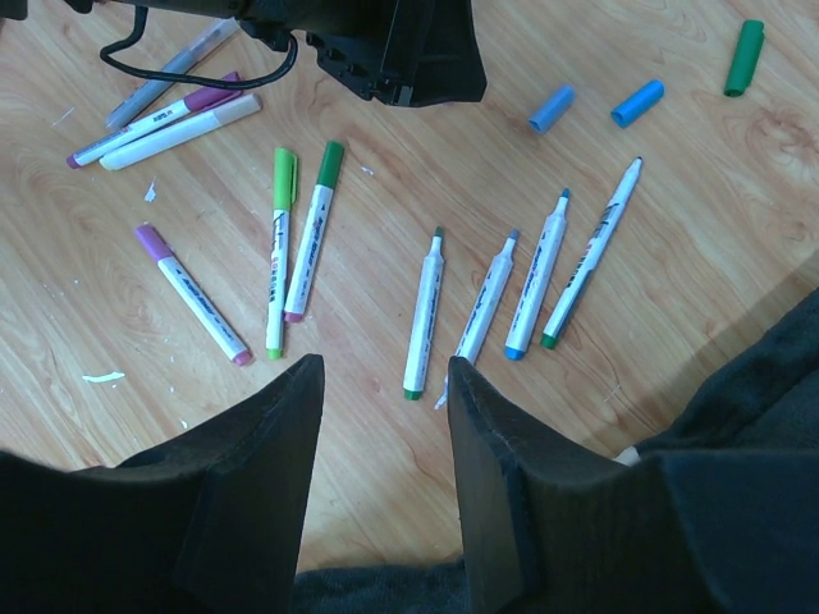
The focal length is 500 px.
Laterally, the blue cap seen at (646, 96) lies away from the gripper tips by 15.3 centimetres right.
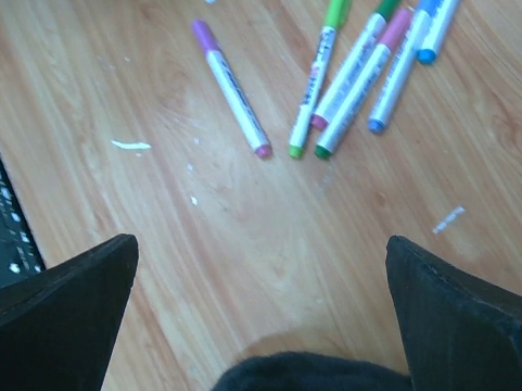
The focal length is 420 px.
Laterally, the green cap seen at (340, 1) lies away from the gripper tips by 5.3 centimetres right.
